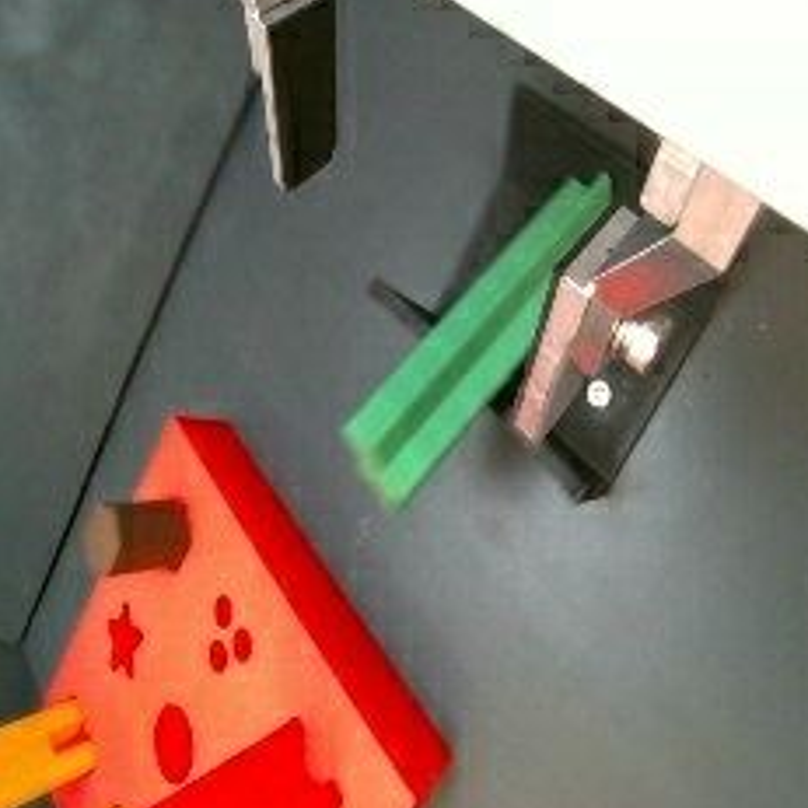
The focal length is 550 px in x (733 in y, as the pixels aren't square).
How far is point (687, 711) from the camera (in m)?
0.247
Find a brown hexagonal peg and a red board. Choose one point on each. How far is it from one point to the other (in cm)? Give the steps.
Brown hexagonal peg: at (120, 536), depth ≈ 30.6 cm
Red board: at (239, 680), depth ≈ 31.6 cm
Gap across the image ≈ 9.1 cm
Depth gap = 31.6 - 30.6 = 1.0 cm
Total distance = √(gap across the image² + depth gap²) = √(9.1² + 1.0²) = 9.2 cm
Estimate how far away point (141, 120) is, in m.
0.405
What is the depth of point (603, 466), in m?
0.268
